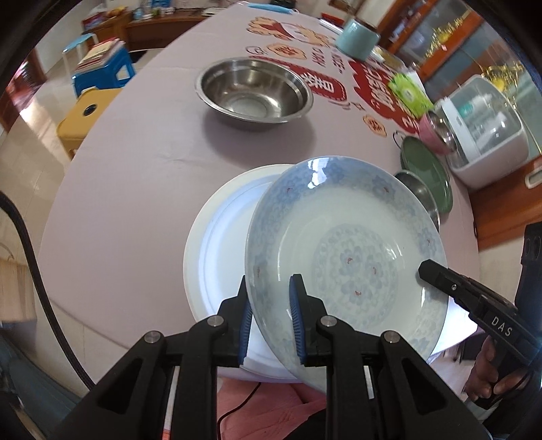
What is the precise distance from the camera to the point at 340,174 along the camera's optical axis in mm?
157

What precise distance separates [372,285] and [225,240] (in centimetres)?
14.1

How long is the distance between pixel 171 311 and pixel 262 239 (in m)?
0.13

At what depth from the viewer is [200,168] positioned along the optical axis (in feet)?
0.73

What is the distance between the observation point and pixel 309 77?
1.074ft

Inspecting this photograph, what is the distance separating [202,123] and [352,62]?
0.50m

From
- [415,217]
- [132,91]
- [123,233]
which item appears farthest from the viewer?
[132,91]

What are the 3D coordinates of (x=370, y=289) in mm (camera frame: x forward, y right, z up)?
(144, 78, -46)

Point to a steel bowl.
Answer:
[418, 195]

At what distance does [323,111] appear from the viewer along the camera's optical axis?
30.0cm

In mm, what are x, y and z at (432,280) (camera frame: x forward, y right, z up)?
(133, 138, -43)

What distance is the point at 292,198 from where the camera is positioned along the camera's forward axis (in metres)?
0.14

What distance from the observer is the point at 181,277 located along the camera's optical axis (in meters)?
0.19

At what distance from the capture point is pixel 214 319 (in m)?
0.08

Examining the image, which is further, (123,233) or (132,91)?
(132,91)

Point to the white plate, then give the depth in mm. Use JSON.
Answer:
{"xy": [217, 250], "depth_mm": 195}

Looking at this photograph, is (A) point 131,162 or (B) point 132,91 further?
(B) point 132,91

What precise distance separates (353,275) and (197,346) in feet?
0.40

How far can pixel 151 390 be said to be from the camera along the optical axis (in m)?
0.04
